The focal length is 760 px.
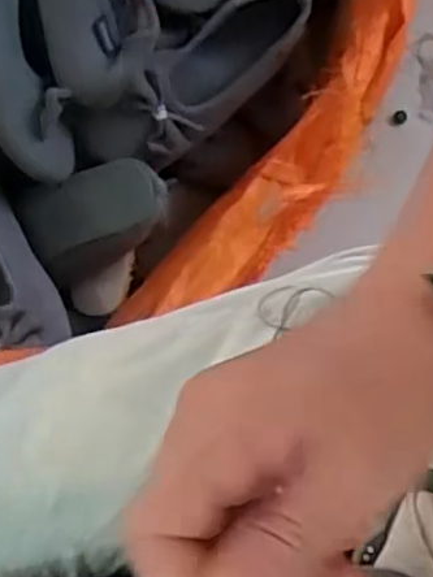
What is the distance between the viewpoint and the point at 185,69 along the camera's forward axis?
71.7 cm

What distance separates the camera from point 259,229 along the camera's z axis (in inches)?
24.10

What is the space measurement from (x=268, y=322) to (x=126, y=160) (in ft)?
1.058

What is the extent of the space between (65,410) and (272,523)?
181mm

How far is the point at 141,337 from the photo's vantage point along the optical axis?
1.320ft

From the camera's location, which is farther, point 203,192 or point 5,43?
point 203,192

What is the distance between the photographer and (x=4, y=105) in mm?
628

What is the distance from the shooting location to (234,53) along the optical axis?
0.752 metres

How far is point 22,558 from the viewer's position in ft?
1.163

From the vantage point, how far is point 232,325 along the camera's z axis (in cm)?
40.1

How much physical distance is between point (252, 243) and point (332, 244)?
6.2 cm

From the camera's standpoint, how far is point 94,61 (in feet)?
2.136

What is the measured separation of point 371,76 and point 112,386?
403 millimetres

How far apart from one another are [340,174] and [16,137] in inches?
10.40

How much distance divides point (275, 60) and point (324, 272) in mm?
350

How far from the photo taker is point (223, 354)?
385 mm

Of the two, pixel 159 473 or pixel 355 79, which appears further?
pixel 355 79

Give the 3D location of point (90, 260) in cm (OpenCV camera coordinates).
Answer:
(-11.5, -2.5, 69.6)

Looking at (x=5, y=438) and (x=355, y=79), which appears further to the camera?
(x=355, y=79)

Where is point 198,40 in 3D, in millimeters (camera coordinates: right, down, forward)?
(-18, -230, 744)

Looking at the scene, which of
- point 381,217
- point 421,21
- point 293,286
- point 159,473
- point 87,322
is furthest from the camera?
point 421,21

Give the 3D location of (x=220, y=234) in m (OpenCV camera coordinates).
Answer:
(0.003, -0.044, 0.638)

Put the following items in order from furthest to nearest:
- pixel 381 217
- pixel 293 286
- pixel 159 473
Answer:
pixel 381 217 → pixel 293 286 → pixel 159 473
